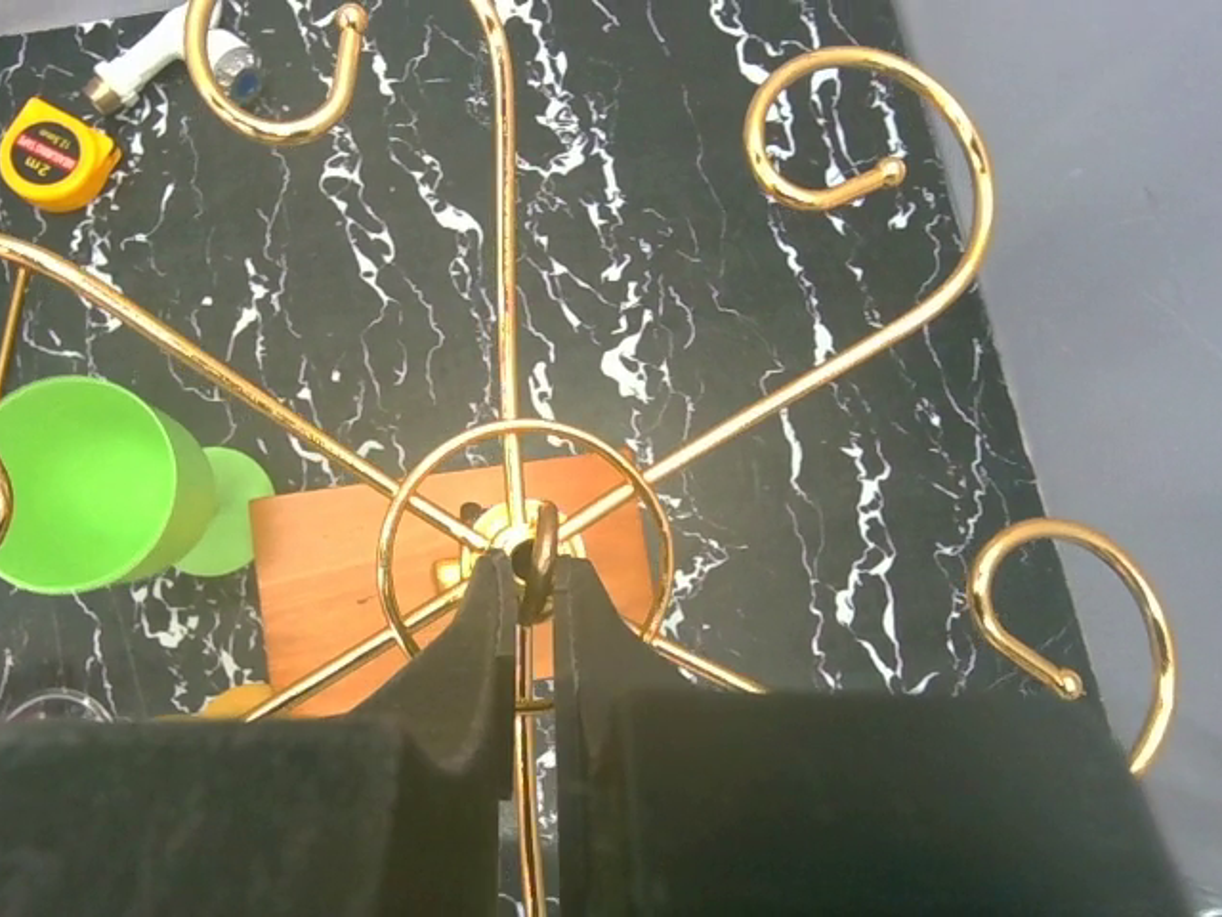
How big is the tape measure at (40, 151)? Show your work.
Physical span ≈ 6.0 cm
Edges: (8, 132), (100, 187)
Span in the image = sqrt((100 - 8)^2 + (187 - 132)^2) = 107 px
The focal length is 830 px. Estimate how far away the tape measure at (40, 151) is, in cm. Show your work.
Depth = focal length * physical span / span in the image = 830 * 6.0 / 107 = 46.5 cm
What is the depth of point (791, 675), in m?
0.488
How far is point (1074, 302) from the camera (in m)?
0.447
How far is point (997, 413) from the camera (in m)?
0.518
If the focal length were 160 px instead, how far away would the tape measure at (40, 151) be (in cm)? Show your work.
Depth = focal length * physical span / span in the image = 160 * 6.0 / 107 = 9.0 cm
